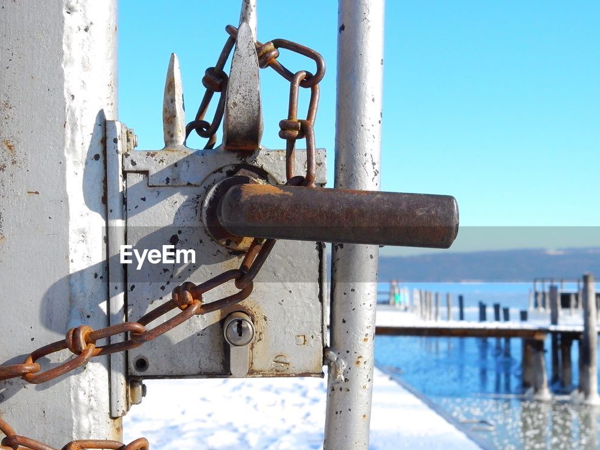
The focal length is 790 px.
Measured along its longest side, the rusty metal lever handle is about 0.11 meters.
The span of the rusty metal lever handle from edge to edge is 0.02 meters.
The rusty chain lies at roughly 0.37 meters from the camera.
